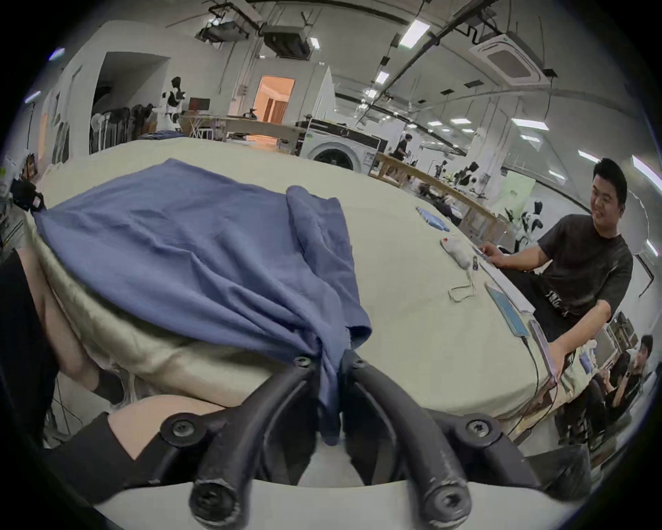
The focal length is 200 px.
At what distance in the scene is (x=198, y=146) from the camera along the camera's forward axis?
683 millimetres

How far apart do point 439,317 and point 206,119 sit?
19.243 ft

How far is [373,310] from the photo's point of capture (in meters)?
0.212

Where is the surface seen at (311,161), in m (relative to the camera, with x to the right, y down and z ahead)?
(-0.103, -0.557, 0.960)

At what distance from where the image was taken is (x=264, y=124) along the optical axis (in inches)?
50.71

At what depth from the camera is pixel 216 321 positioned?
107 millimetres

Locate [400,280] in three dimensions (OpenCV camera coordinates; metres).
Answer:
(0.103, 0.023, 0.277)

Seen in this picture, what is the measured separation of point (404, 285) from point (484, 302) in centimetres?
21.6

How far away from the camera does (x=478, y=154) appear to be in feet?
14.300

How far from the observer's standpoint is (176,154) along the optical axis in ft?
1.609

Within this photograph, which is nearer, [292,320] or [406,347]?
[292,320]

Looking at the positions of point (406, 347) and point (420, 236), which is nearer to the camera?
point (406, 347)

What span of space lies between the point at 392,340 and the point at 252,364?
13.7 cm

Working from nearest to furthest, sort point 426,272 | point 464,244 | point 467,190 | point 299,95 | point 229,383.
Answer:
point 229,383 → point 426,272 → point 464,244 → point 467,190 → point 299,95

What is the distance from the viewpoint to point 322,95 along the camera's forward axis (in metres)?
4.897

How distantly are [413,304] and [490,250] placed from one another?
66.2 cm

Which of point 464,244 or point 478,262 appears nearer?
point 478,262

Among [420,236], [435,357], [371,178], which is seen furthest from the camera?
[371,178]

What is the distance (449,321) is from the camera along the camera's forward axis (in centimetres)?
23.6

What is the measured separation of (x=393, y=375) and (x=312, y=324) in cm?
9.9

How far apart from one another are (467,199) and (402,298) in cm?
191.3

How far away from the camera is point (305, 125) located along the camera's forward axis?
238.1 centimetres

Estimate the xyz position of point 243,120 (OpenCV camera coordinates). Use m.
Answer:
(-0.739, -1.225, 1.256)
